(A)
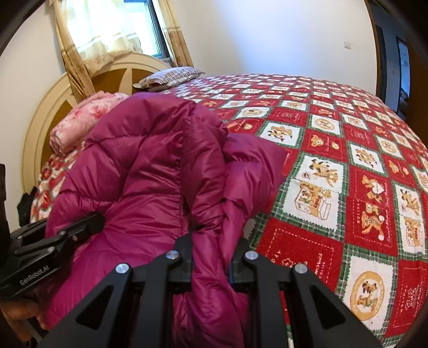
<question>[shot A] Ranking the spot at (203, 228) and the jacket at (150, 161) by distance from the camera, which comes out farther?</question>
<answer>the jacket at (150, 161)</answer>
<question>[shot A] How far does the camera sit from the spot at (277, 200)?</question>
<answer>18 centimeters</answer>
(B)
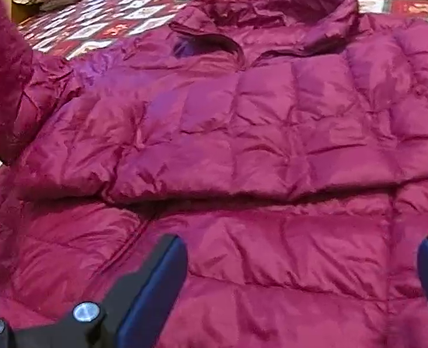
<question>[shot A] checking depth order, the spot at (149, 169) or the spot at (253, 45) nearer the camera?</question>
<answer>the spot at (149, 169)</answer>
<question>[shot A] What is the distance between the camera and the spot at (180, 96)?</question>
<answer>76 centimeters</answer>
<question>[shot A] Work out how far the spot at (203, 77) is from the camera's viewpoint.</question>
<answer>135 centimeters</answer>
